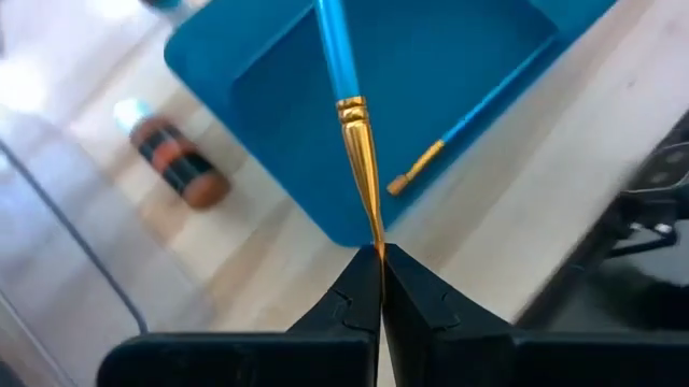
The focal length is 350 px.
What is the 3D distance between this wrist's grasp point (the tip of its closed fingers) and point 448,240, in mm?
166

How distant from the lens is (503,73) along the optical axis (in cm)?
27.7

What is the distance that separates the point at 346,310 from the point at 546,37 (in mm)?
305

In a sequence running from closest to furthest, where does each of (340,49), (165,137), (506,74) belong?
(340,49), (165,137), (506,74)

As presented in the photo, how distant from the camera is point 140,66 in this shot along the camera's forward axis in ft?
0.972

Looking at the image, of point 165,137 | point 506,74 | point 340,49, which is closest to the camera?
point 340,49

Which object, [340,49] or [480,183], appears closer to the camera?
[340,49]

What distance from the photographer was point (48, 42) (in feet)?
0.998

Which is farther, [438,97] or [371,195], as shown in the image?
[438,97]

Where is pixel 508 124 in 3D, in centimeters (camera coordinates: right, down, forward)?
(12.6, -5.7, 27.1)

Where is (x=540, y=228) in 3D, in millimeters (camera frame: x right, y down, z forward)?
(144, 23, 259)

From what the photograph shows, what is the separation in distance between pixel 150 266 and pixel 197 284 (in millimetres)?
42

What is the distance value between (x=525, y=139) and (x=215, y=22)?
0.787ft

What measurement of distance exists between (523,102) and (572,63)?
0.169 feet

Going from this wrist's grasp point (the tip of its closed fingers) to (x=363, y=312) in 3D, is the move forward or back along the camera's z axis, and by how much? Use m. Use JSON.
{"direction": "back", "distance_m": 0.045}

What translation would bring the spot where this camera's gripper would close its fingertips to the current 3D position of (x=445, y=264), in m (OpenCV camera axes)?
(0.063, 0.032, 0.150)

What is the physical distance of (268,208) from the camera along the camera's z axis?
0.273 meters

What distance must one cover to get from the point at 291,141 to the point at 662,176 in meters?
0.259

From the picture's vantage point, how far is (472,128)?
0.889 ft

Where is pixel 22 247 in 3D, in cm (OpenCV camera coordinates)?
(-26.4, 4.1, 28.0)

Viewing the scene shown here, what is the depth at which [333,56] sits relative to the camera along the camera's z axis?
96mm

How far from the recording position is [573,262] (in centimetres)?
25.4

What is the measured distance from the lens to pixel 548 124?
0.269 meters

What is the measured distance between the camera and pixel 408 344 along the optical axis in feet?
0.242

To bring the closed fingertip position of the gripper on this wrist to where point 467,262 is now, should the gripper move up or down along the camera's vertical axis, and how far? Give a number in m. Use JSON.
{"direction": "down", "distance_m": 0.030}

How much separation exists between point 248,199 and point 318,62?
0.125 metres

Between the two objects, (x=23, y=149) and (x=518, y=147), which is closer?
(x=518, y=147)
